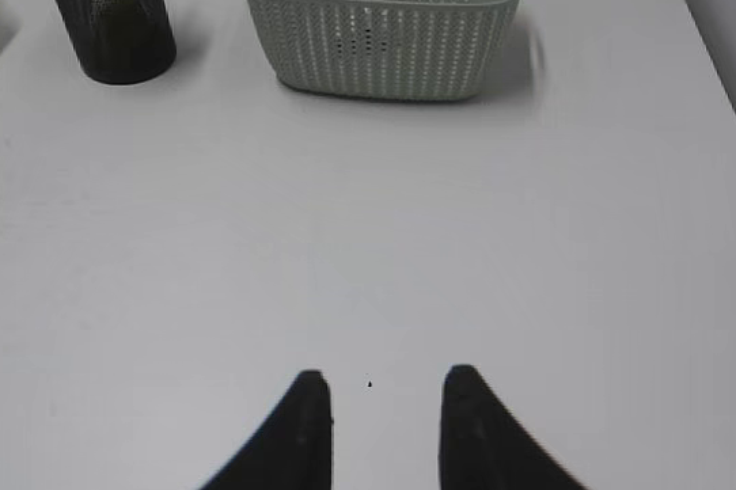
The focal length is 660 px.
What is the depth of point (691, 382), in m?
0.371
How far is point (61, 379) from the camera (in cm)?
36.1
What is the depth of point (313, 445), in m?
0.091
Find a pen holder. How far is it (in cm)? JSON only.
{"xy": [116, 37], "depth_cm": 49.0}
